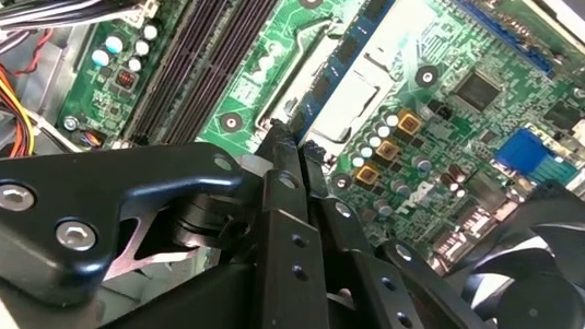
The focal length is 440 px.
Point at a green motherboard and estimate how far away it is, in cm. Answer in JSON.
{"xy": [479, 67], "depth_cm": 22.3}
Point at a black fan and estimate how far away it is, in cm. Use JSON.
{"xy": [547, 310], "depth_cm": 17.7}
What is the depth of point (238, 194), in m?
0.113
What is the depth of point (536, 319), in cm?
18.0
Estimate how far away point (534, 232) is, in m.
0.201
